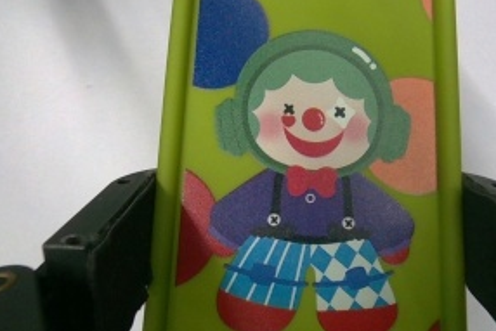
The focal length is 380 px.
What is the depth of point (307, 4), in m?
0.088
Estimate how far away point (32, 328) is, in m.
0.048
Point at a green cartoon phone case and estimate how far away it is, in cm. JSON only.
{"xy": [309, 262], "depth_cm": 7.8}
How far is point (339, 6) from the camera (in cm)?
8.8
